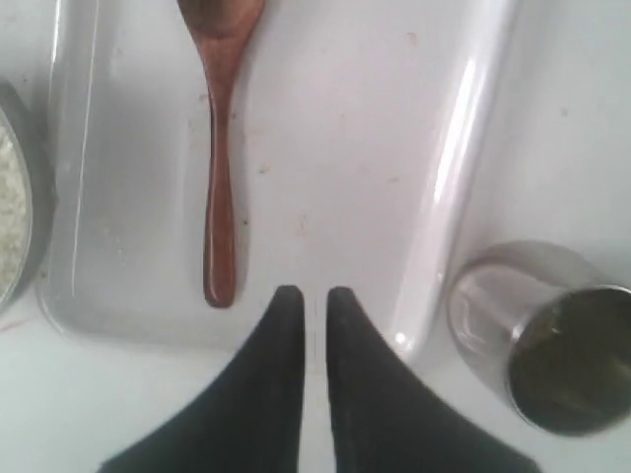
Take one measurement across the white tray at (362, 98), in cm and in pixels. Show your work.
Actual size ≈ 20.9 cm
Edges: (57, 156), (468, 182)
Size in pixels = √((468 - 57)² + (182 - 156)²) = 412 px
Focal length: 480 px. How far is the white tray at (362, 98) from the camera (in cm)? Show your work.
Distance = focal length · actual size / size in pixels = 480 · 20.9 / 412 = 24.3 cm
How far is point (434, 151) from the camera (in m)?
0.26
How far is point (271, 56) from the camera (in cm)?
24.2
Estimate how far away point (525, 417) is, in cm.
20.7
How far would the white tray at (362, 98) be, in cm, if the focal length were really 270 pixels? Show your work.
Distance = focal length · actual size / size in pixels = 270 · 20.9 / 412 = 13.7 cm
